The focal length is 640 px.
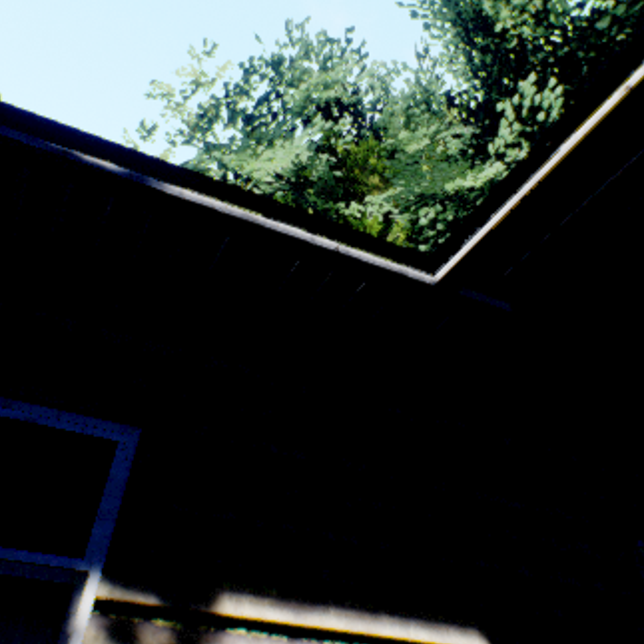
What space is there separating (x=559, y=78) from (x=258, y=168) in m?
9.02

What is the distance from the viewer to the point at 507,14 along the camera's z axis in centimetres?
1253

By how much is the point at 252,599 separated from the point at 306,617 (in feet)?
1.12

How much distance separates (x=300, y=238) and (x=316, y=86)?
729 inches

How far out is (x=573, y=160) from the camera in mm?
3084

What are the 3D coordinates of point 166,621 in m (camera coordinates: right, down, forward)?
(-0.79, 1.51, 3.75)

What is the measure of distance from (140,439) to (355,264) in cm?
168

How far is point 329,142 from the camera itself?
17.4 m

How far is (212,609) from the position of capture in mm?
3861

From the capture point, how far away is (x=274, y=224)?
372cm

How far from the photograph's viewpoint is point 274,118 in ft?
72.0

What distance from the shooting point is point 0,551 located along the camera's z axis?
141 inches

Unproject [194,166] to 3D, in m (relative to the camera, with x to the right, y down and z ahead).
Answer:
(-3.61, -4.65, 18.17)

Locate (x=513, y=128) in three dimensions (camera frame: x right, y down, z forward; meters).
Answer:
(3.52, -3.60, 10.99)

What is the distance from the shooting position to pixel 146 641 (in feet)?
12.0

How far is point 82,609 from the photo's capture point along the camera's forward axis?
360cm
